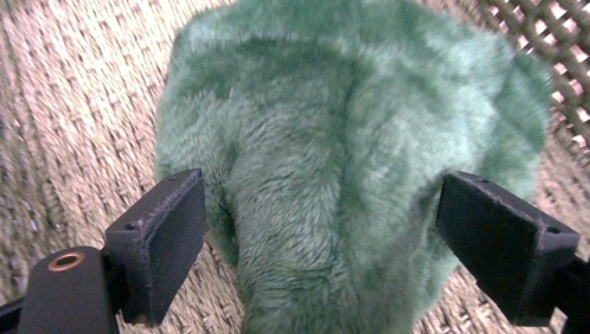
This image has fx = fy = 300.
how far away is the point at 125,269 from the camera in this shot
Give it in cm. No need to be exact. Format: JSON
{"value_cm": 6}
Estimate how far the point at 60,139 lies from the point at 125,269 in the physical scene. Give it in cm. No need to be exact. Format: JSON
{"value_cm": 14}
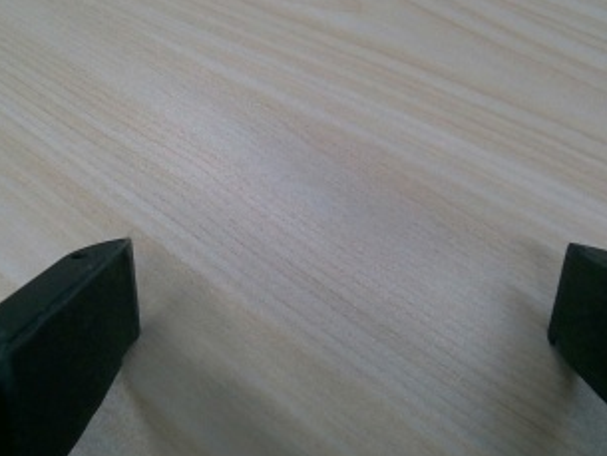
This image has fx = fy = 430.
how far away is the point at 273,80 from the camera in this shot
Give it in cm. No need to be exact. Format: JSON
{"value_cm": 13}
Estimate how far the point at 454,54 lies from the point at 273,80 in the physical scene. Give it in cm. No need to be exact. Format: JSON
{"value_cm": 6}
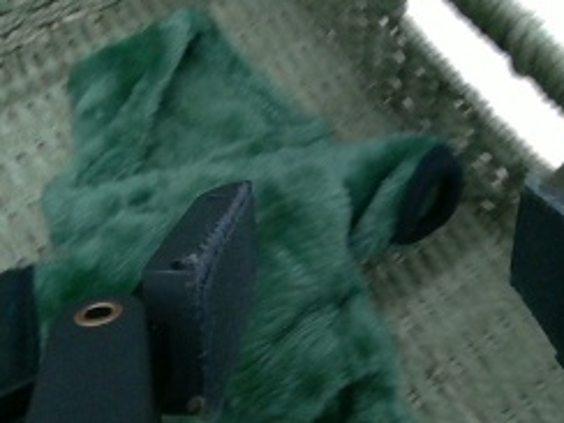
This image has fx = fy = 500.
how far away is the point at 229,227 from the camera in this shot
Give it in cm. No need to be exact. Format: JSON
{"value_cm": 9}
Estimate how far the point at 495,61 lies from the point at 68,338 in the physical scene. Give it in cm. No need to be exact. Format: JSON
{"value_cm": 26}
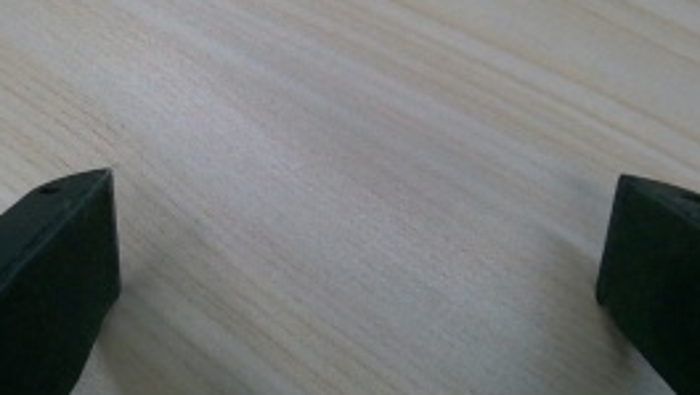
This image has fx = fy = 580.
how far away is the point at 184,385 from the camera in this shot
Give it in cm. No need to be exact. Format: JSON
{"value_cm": 10}
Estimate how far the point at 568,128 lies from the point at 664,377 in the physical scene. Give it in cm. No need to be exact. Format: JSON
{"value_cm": 6}
